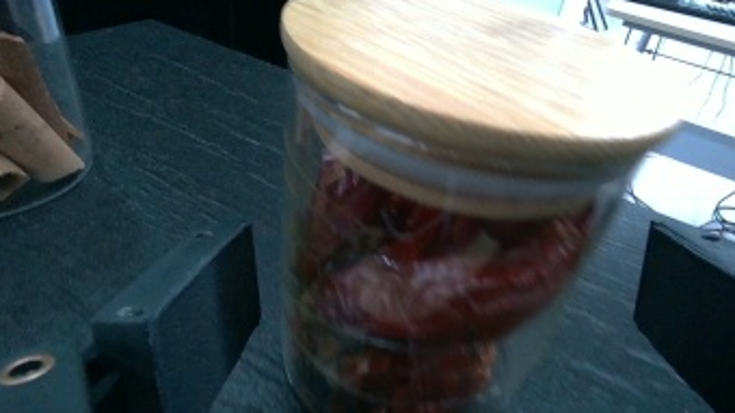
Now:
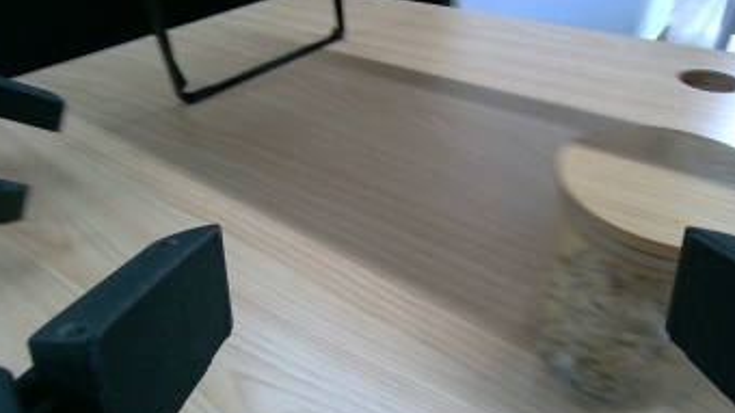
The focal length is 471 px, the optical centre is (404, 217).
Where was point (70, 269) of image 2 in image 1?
out of view
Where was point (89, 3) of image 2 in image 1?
out of view
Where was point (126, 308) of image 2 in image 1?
on the gripper
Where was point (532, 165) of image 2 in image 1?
out of view
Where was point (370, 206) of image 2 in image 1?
out of view
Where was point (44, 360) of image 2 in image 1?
on the gripper
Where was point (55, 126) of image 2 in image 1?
out of view
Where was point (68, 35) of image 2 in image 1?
out of view
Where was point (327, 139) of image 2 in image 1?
out of view
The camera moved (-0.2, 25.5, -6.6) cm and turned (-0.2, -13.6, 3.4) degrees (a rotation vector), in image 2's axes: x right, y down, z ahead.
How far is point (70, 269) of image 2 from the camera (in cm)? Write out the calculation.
Same point in image 1: out of view, so can't triangulate
Estimated depth ≈ 24.1 cm
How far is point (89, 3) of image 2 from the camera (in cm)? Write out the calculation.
Same point in image 1: out of view, so can't triangulate
Estimated depth ≈ 108.9 cm
